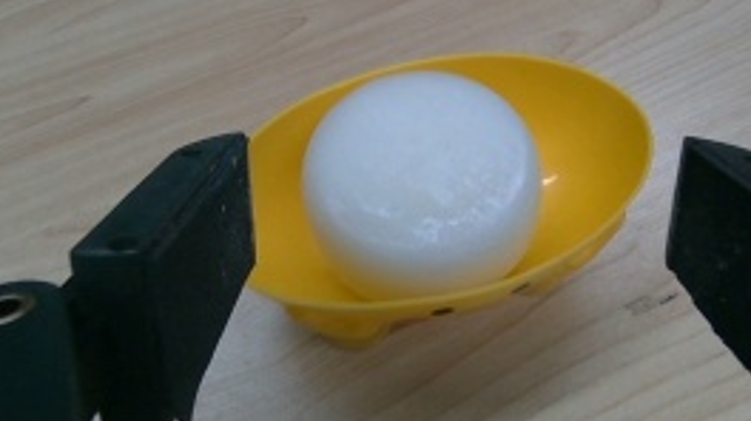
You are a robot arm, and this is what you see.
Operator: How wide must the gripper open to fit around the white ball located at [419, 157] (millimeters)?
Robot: approximately 62 millimeters
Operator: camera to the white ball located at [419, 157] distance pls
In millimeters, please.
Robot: approximately 162 millimeters
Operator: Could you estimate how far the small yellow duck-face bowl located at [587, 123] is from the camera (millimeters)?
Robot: approximately 194 millimeters
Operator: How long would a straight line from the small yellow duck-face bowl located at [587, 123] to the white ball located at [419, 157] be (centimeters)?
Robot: approximately 6.3 centimeters
